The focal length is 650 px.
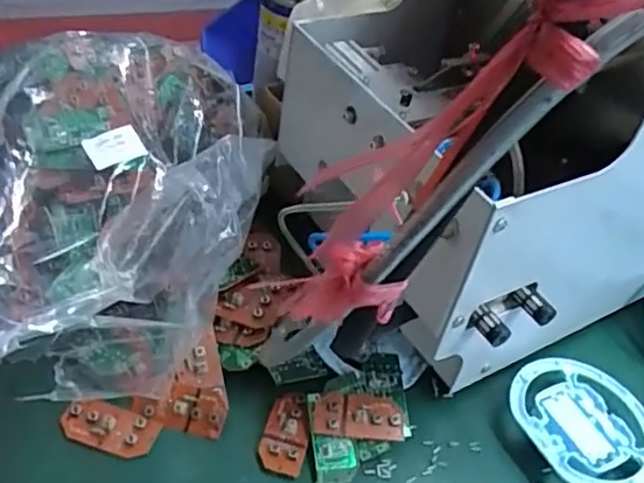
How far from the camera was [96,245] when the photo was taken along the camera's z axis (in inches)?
18.02

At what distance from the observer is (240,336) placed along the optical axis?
468mm

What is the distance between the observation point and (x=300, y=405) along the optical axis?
45.9 cm

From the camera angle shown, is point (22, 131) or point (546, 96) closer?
point (546, 96)

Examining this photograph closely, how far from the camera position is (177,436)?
17.07 inches

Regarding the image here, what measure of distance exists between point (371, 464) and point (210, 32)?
1.371 metres

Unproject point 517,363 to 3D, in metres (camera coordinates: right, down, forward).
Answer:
(0.147, 0.092, 0.496)

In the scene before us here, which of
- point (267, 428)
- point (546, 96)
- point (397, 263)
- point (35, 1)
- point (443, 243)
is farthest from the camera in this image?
point (35, 1)

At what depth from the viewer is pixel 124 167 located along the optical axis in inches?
18.73

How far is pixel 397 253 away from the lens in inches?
9.06

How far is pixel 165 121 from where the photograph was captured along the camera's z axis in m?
0.533

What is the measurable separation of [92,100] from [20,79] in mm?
61

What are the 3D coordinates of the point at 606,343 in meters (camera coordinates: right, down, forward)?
(0.241, 0.086, 0.556)

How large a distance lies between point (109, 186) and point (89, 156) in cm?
4.2

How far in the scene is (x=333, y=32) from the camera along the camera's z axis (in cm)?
49.3

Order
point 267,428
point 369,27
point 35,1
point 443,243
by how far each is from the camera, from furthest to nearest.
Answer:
point 35,1, point 369,27, point 267,428, point 443,243

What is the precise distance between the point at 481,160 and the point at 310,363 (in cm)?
30.4

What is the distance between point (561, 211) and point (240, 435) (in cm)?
24.8

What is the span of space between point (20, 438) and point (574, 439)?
36.7 cm

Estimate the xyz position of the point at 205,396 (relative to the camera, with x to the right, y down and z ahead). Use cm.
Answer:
(-7.7, 10.2, 44.2)

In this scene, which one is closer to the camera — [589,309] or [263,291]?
[263,291]

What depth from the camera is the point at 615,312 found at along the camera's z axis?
1.831ft

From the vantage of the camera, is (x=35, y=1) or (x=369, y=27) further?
(x=35, y=1)
